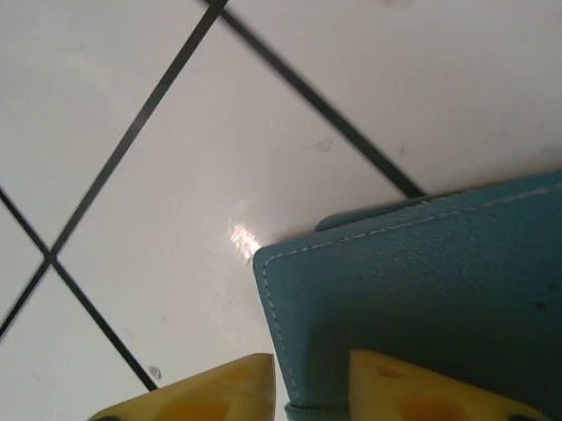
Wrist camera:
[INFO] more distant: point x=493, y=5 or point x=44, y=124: Point x=44, y=124
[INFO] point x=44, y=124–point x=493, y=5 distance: 0.136 m
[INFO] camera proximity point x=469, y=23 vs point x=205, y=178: Point x=469, y=23
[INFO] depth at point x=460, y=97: 0.091 m
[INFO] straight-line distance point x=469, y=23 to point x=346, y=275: 0.062 m
